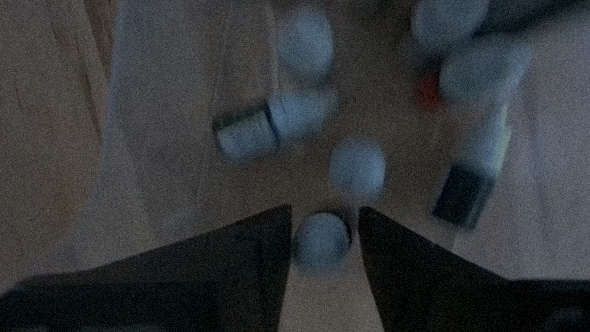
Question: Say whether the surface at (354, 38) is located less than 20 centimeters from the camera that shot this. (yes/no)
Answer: yes

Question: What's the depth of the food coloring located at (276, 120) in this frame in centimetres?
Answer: 11.0

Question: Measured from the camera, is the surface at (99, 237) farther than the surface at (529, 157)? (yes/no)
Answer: yes

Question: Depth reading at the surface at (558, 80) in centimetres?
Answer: 11.7

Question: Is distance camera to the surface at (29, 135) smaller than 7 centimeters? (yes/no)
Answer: no

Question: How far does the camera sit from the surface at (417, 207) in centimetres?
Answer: 12.7

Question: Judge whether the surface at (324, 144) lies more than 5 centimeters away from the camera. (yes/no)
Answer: yes

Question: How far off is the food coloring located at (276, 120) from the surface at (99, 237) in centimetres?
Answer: 10.7

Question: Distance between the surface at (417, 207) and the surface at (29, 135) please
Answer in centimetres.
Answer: 18.2

